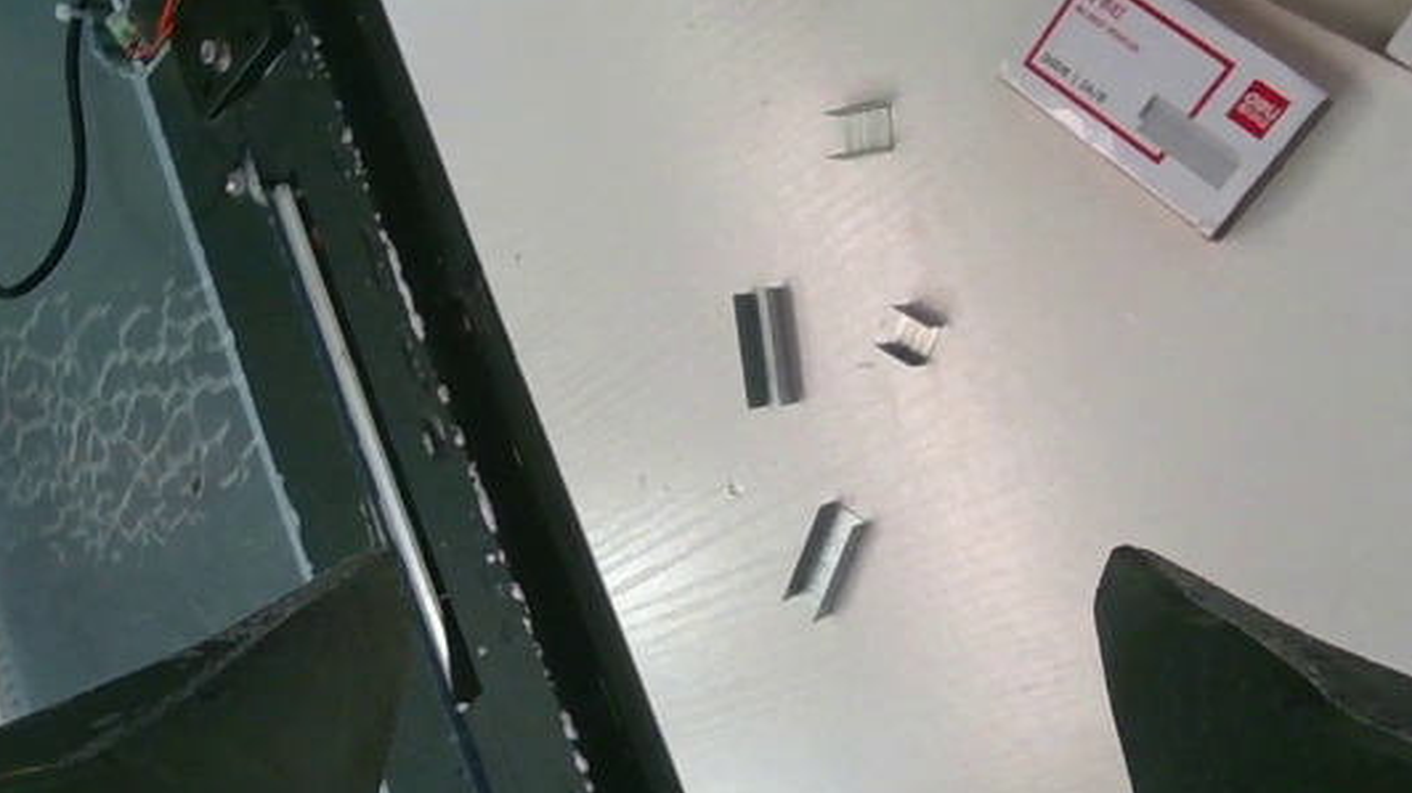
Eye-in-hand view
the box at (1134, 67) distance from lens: 26.3 cm
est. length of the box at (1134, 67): 6.6 cm
